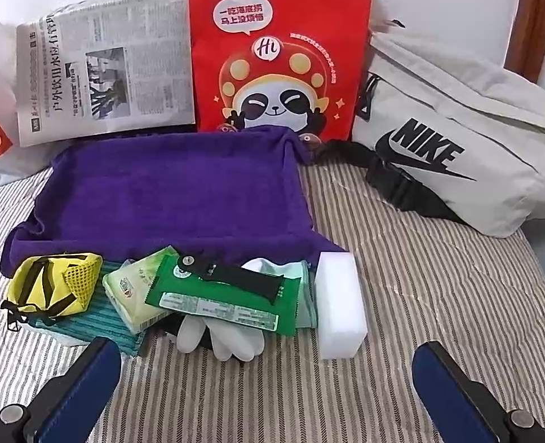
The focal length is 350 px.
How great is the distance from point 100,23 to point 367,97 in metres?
0.378

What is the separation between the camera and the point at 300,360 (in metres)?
0.277

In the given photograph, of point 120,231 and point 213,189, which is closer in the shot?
point 120,231

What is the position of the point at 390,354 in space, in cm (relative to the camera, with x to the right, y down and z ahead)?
(10.6, 11.7, 28.0)

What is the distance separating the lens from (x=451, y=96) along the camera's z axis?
1.242ft

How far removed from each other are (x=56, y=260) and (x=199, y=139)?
25.7 cm

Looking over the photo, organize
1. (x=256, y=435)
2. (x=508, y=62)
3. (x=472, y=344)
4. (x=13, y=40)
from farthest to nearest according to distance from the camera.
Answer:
(x=508, y=62), (x=13, y=40), (x=472, y=344), (x=256, y=435)

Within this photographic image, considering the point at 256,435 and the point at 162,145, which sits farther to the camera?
the point at 162,145

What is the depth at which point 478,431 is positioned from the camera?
6.2cm

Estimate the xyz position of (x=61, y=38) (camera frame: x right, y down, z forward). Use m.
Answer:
(-0.295, -0.264, 0.374)

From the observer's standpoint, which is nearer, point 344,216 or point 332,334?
point 332,334

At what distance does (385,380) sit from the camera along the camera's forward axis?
263mm

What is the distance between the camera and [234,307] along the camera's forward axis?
0.273 metres

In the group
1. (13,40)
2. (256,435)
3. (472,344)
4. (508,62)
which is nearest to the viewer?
(256,435)

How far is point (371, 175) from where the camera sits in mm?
453

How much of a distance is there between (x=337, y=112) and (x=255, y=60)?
137mm

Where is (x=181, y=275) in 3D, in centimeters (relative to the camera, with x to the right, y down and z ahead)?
(-7.8, 4.6, 29.0)

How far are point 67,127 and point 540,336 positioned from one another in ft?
2.171

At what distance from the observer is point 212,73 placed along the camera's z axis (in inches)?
17.07

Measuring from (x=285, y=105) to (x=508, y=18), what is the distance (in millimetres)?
474

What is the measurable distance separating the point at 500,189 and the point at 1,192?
716 mm

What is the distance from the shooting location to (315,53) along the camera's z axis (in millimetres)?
411

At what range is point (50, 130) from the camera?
0.405 m
